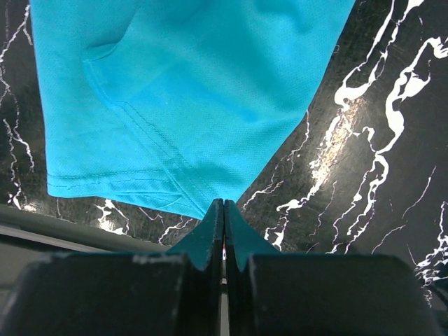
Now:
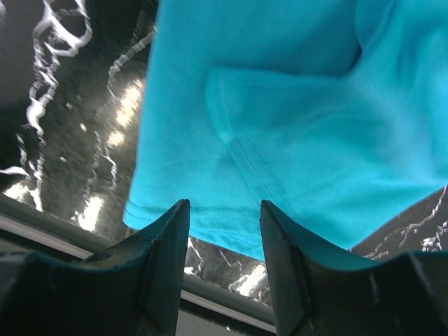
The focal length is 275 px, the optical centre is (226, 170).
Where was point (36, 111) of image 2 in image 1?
out of view
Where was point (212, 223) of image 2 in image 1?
[124, 186]
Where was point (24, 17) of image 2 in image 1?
out of view
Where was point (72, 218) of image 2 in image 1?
[9, 201]
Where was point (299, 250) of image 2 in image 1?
on the gripper
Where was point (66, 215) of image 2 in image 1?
[3, 199]
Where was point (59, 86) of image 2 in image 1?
out of view
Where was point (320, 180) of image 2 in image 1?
[200, 132]
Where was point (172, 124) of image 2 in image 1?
[65, 102]
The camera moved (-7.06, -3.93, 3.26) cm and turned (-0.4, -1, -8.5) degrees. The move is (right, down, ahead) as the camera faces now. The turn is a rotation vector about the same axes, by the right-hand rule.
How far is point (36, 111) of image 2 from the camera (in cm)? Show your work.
Match in image 1: out of view, so can't triangulate
Depth ~ 17.3 cm
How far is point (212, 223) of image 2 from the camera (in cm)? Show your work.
Match in image 1: (124, 186)
Lens distortion: small
Without the rotation = (124, 186) rotated by (0.4, 1, 8.5) degrees = (128, 169)
Disparity in x = 128 - 212 = -84 px
Pixels from centre = 128 - 226 = -98 px
Depth = (focal length * move right - pixels from centre * move ahead) / disparity = (275 * (-7.06) - (-98) * 3.26) / (-84) = (-1941.5 - (-319.48)) / (-84) = -1622.02 / (-84) = 19.3 cm
